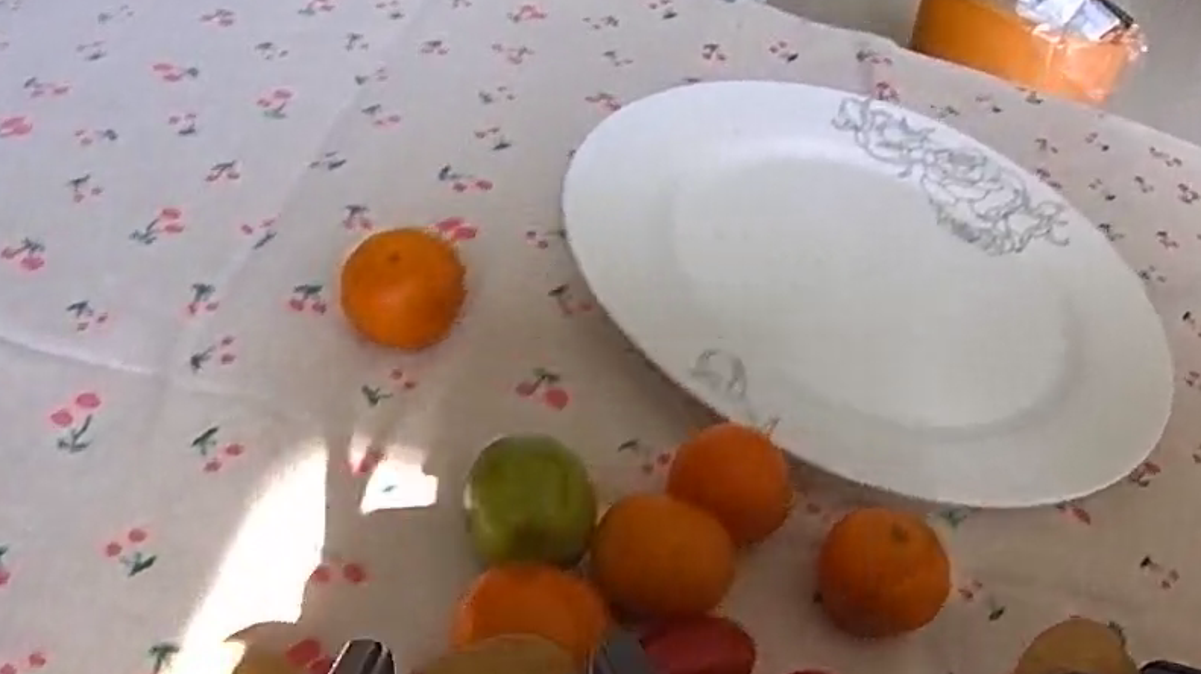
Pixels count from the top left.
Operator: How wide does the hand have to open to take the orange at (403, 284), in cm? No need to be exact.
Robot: ~3 cm
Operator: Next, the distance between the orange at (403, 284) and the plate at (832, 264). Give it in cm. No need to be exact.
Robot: ~14 cm
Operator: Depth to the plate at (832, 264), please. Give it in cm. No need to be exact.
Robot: ~35 cm
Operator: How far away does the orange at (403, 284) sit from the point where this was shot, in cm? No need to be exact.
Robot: ~29 cm
